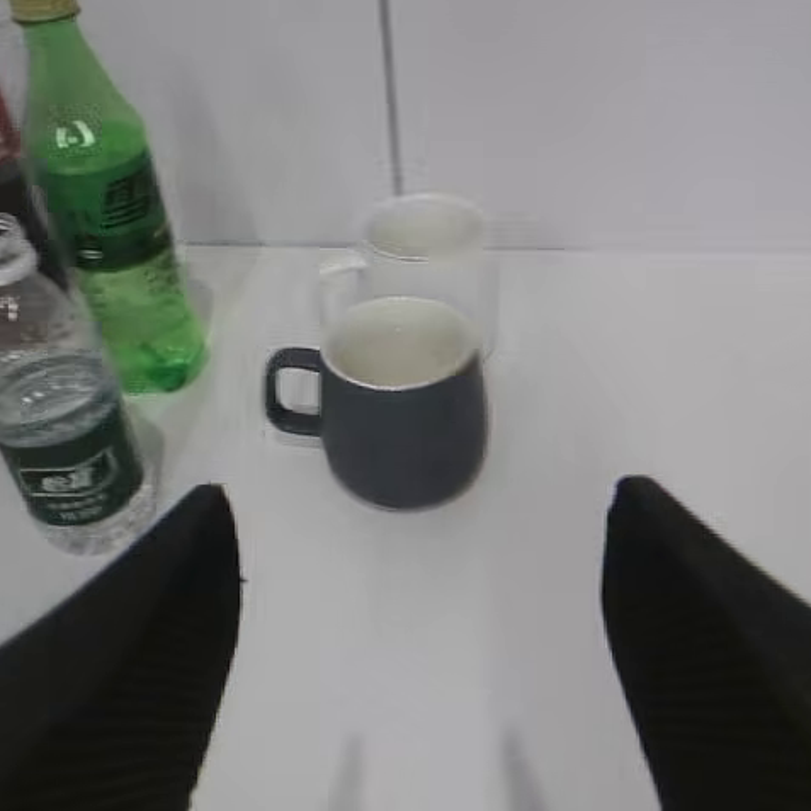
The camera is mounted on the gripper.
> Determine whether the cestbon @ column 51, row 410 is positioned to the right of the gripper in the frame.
Nope.
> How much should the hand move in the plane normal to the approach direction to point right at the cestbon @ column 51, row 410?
15.6 cm to the left, 9.1 cm down.
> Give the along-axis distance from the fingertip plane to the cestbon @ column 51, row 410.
22.6 cm.
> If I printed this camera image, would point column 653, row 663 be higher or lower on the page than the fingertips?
Lower.
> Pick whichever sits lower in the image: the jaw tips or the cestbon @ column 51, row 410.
The jaw tips.
